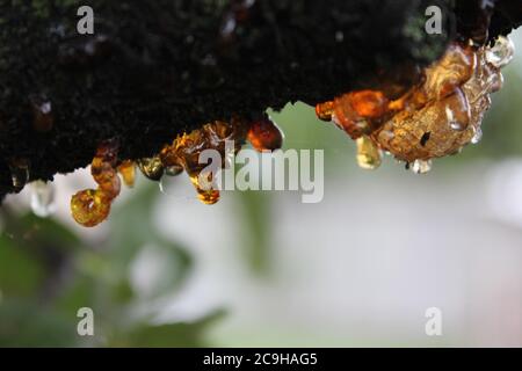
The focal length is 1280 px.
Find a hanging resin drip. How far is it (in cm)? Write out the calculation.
Pixel: (427, 107)
Edge pixels: (353, 137), (513, 53)
Span in pixels = √((513 − 353)² + (137 − 53)²) = 181 px
True span ≈ 3.1 cm
Depth = focal length × true span / span in pixels = 1280 × 3.1 / 181 = 21.9 cm
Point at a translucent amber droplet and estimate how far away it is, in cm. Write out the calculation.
Pixel: (104, 193)
Edge pixels: (85, 226), (114, 142)
Span in pixels = √((114 − 85)² + (226 − 142)²) = 89 px
True span ≈ 1.6 cm
Depth = focal length × true span / span in pixels = 1280 × 1.6 / 89 = 23.0 cm
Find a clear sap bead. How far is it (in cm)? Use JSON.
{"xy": [42, 198], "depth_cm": 28.7}
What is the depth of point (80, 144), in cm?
21.2
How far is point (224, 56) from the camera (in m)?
0.189
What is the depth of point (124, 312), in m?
0.429
